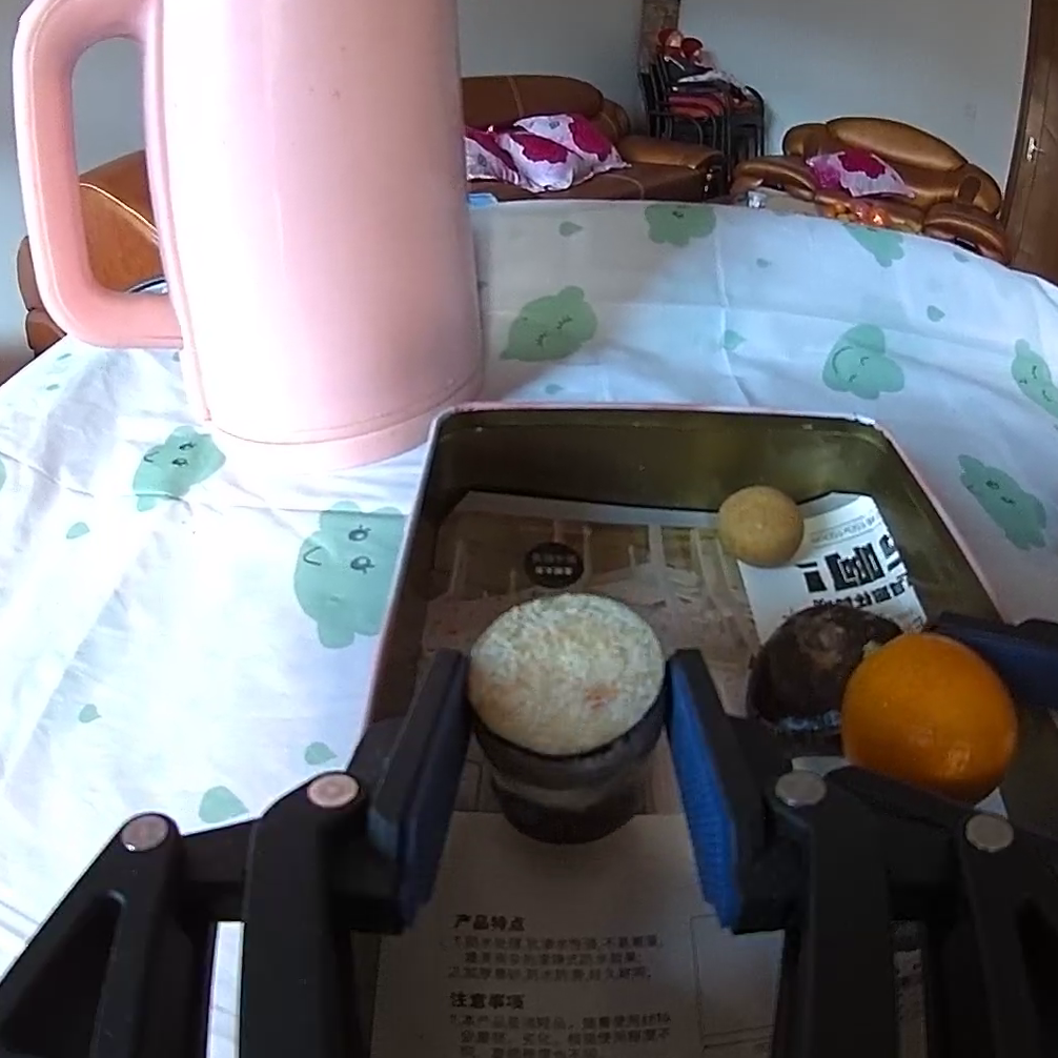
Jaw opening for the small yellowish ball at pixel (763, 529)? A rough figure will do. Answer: 0.03 m
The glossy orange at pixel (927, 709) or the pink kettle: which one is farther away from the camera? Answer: The pink kettle
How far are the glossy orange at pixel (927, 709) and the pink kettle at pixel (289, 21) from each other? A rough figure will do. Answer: 0.26 m
